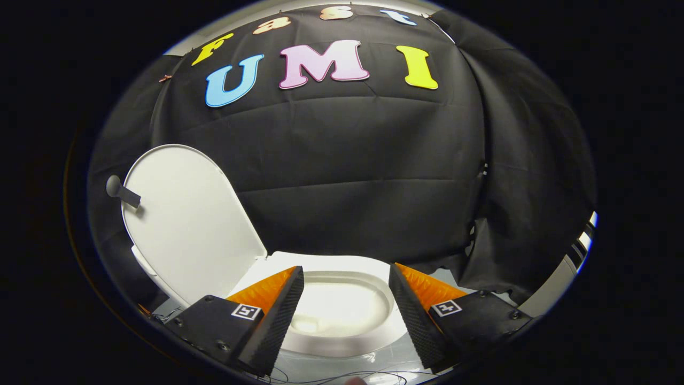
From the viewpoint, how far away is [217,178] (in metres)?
0.412

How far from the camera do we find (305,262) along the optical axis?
49.0 centimetres

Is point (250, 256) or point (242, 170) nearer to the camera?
point (250, 256)

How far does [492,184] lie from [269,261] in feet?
3.377

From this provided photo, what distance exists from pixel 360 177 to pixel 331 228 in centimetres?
30.0

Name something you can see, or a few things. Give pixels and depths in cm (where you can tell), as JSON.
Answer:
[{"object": "black cloth wall", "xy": [368, 177], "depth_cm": 69.8}, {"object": "toilet lid", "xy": [189, 225]}, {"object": "pale tabletop", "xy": [395, 358]}, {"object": "toilet bowl", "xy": [342, 308]}]

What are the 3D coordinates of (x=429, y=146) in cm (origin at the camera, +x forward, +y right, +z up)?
(64.1, 34.8, 23.2)

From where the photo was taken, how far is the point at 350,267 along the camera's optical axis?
1.555 feet

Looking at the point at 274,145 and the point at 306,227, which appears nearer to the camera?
the point at 274,145

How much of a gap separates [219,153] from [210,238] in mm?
526

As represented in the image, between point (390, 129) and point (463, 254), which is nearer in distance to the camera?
point (390, 129)

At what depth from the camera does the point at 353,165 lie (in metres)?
0.678

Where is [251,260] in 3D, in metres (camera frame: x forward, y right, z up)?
(0.454, -0.308, -0.244)

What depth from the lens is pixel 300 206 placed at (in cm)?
73.5

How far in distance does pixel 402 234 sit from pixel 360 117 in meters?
0.641

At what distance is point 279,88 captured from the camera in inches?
20.68

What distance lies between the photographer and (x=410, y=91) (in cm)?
54.7

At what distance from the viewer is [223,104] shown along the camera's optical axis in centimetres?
49.8
